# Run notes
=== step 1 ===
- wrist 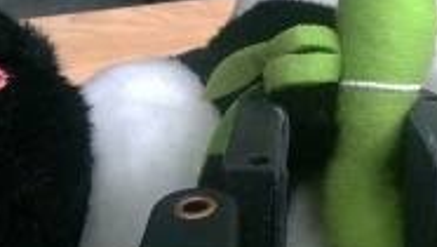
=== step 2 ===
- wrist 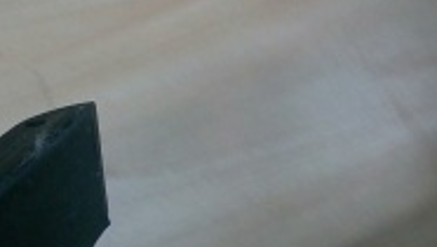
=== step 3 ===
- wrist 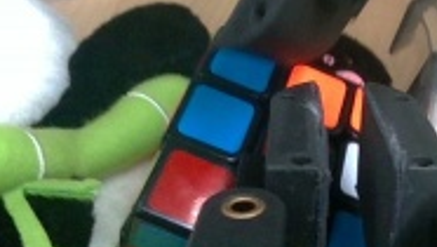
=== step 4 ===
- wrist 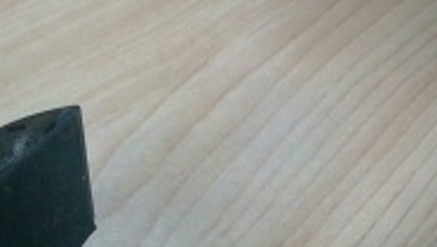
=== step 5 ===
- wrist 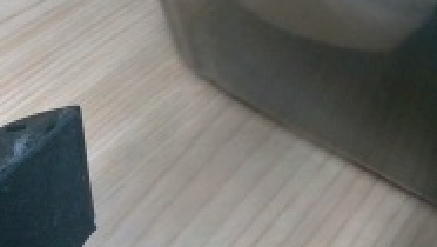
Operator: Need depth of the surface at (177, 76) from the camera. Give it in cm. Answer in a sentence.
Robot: From the viewpoint of this photo, the surface at (177, 76) is 18.4 centimeters away.
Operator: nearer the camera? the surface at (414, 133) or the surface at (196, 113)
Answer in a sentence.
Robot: In the depth comparison of the surface at (414, 133) and the surface at (196, 113), the closer one is the surface at (414, 133).
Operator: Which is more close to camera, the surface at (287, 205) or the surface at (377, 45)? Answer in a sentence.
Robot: From the camera's viewpoint, the closer of the surface at (287, 205) and the surface at (377, 45) is the surface at (377, 45).
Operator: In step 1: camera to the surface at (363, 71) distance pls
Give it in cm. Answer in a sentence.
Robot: The surface at (363, 71) is at a depth of 8.3 centimeters.
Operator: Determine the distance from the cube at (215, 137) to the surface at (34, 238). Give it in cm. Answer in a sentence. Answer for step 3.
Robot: The real-world distance between the cube at (215, 137) and the surface at (34, 238) is approximately 4.0 centimeters.
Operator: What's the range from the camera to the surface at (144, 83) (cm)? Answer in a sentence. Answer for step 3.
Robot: The distance from the camera to the surface at (144, 83) is 16.2 centimeters.
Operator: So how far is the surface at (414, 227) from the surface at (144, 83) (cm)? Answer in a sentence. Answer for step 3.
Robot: The distance of the surface at (414, 227) from the surface at (144, 83) is about 10.6 centimeters.
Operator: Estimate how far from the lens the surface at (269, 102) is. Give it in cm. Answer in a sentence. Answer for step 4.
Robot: The surface at (269, 102) lies at roughly 16.4 centimeters from the camera.
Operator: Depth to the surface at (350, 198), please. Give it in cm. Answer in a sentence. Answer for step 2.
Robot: Looking through the camera, the surface at (350, 198) is about 14.3 centimeters away.
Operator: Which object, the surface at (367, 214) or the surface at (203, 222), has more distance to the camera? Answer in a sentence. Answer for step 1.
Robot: Of the pair the surface at (367, 214) and the surface at (203, 222), the one farther out is the surface at (367, 214).
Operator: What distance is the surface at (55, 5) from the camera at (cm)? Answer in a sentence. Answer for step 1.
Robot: From where the picture was taken, the surface at (55, 5) is about 142.1 centimeters away.
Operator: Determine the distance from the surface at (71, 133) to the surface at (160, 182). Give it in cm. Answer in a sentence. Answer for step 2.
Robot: The surface at (71, 133) and the surface at (160, 182) are 5.8 centimeters apart.
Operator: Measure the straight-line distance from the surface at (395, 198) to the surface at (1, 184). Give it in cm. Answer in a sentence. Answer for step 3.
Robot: Going straight from the surface at (395, 198) to the surface at (1, 184) covers 8.1 centimeters.
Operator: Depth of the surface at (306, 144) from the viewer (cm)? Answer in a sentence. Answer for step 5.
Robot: Measured from the camera, the surface at (306, 144) is 16.5 centimeters away.
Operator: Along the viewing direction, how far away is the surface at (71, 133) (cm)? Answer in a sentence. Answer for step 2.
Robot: The surface at (71, 133) is at a depth of 8.9 centimeters.
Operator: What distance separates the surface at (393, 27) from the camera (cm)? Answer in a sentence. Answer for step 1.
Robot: The surface at (393, 27) is at a depth of 7.9 centimeters.
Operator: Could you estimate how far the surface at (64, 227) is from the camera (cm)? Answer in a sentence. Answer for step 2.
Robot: The surface at (64, 227) sits 8.8 centimeters from the camera.
